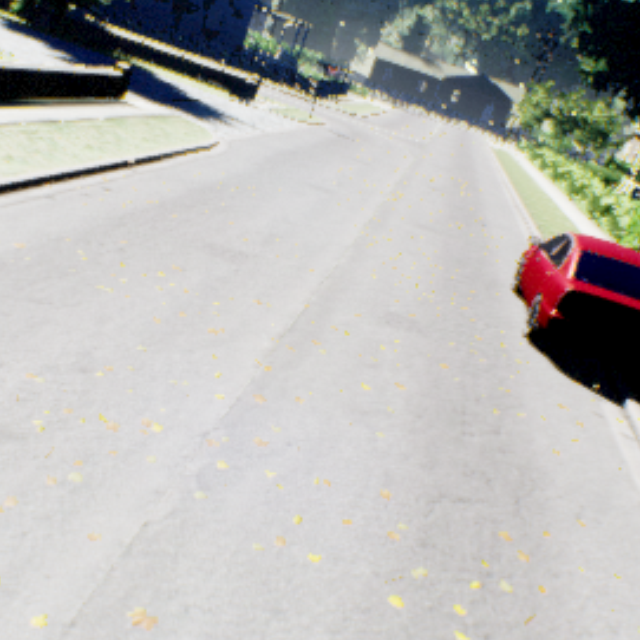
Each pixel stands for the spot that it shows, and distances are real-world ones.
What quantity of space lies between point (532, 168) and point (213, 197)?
1747 inches

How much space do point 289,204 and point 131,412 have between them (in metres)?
10.0

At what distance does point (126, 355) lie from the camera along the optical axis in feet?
22.3

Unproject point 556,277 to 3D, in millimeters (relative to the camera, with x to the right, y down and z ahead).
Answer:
(3485, -656, 11595)

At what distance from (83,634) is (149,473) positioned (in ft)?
5.07

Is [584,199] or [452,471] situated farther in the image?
[584,199]

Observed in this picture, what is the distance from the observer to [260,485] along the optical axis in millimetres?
5651

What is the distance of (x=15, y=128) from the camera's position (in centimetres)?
1304

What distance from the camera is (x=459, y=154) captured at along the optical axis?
44.9 m

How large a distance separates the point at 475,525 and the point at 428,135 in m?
48.7

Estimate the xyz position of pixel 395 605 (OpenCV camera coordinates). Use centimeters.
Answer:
(47, 182, 495)

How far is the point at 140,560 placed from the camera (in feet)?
14.6

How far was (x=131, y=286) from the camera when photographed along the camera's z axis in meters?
8.34

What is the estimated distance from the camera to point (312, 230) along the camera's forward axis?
1398cm

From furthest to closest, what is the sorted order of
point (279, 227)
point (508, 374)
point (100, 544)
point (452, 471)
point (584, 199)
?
point (584, 199) → point (279, 227) → point (508, 374) → point (452, 471) → point (100, 544)

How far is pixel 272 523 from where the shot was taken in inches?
208

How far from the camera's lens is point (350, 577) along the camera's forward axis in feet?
16.6

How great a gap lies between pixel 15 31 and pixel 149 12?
27.0 metres

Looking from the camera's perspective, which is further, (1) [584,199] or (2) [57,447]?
(1) [584,199]

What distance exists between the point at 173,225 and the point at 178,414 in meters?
5.59

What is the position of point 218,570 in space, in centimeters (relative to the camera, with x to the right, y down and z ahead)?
(-63, 152, 463)

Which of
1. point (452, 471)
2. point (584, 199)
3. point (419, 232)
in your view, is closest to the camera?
point (452, 471)

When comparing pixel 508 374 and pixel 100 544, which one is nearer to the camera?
pixel 100 544
